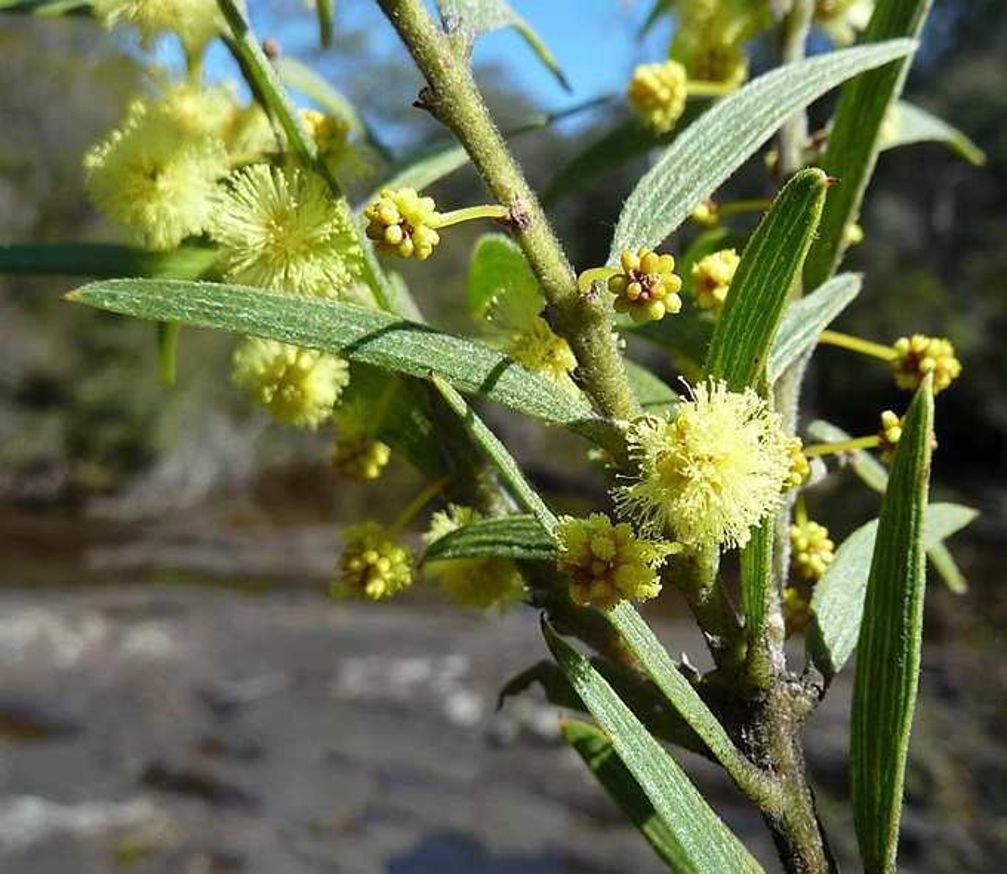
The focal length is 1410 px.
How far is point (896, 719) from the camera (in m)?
0.075
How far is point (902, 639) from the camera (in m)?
0.074
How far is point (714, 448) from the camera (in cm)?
7.7
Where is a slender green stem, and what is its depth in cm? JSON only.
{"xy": [858, 345], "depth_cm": 9.7}
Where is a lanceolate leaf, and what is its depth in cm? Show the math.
Pixel: (351, 342)
Edge pixels: (71, 294), (618, 436)
Apparent size = √((618 - 71)² + (436 - 294)²) = 565 px
Real size ≈ 2.9 cm
Distance from the camera = focal length · real size / apparent size = 1410 · 2.9 / 565 = 7.2 cm
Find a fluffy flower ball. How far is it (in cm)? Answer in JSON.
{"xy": [708, 468], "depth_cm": 7.6}
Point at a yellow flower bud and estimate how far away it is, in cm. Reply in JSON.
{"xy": [609, 560], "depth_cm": 7.2}
